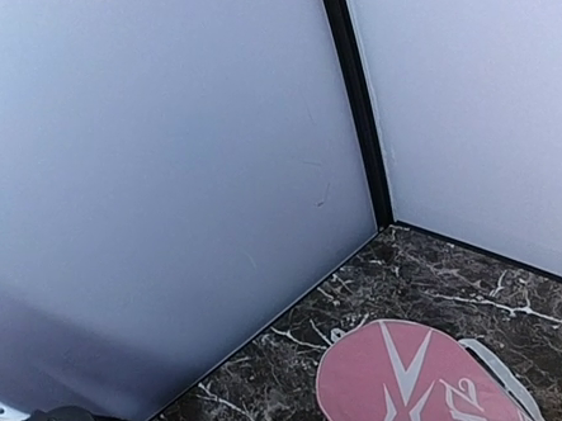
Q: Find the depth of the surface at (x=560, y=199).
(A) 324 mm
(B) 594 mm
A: B
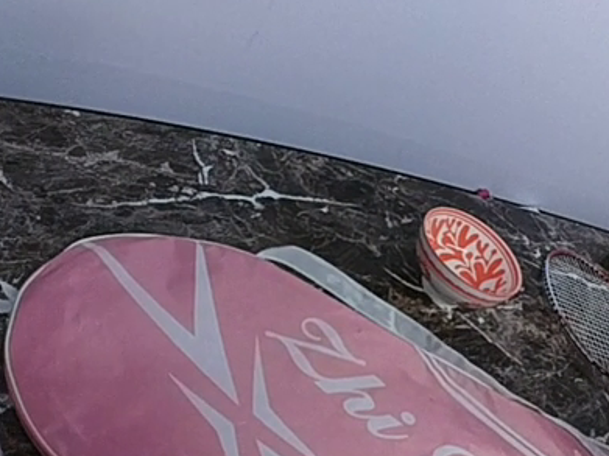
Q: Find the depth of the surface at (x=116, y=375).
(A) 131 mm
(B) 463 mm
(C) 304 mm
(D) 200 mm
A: C
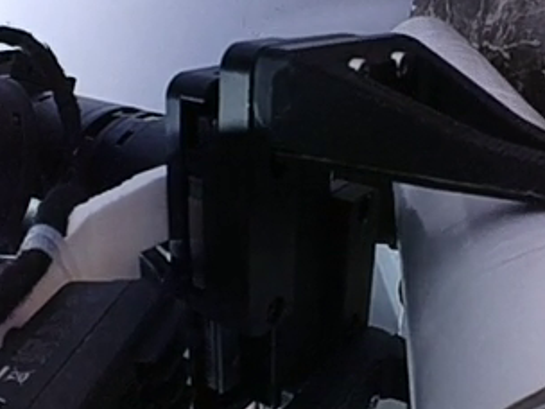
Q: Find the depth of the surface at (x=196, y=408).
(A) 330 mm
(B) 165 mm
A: B
